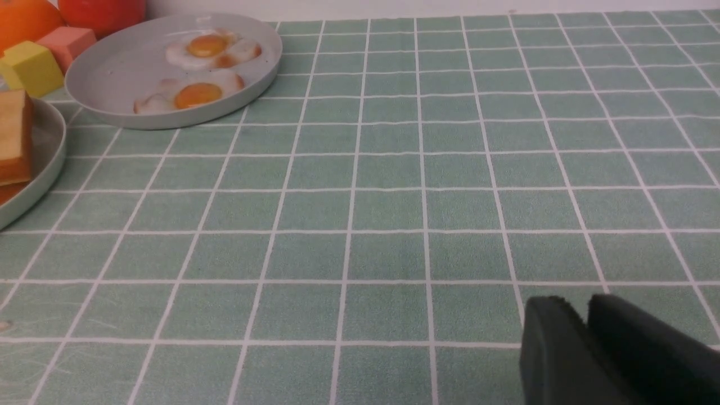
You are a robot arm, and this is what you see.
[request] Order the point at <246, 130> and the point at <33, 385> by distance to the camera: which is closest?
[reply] The point at <33, 385>
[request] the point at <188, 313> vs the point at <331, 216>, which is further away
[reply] The point at <331, 216>
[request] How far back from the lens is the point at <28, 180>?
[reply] 0.351 metres
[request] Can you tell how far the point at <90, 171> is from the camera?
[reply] 0.388 metres
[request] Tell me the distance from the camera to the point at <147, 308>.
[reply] 0.291 metres
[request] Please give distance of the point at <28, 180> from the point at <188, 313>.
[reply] 0.167 metres
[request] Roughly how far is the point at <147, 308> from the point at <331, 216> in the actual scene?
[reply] 0.122 metres
